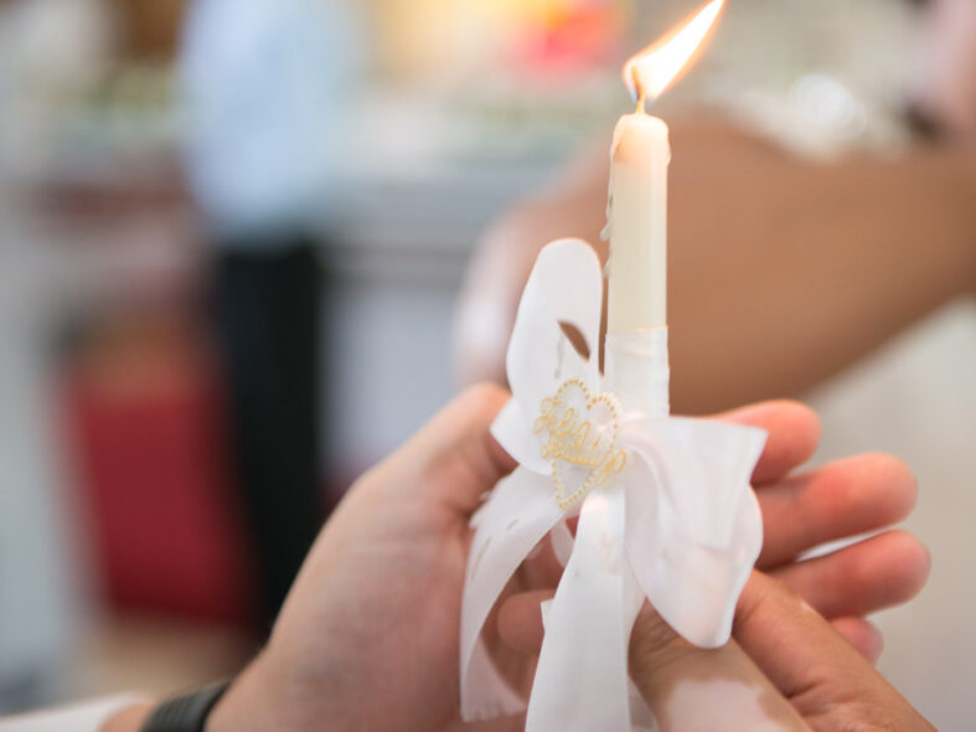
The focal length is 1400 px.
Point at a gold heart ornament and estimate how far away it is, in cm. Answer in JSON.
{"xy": [579, 439], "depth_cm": 40.5}
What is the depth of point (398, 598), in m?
0.443
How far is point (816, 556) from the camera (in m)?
0.461
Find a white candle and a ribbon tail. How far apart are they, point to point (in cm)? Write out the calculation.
White candle: pixel (636, 222), depth ≈ 38.1 cm
Ribbon tail: pixel (489, 580), depth ≈ 42.3 cm
Offset across the image ≈ 11.1 cm
Depth offset = 42.3 − 38.1 = 4.2 cm
Distance = √(offset across the image² + depth offset²) = √(11.1² + 4.2²) = 11.9 cm
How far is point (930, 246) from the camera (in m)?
0.706
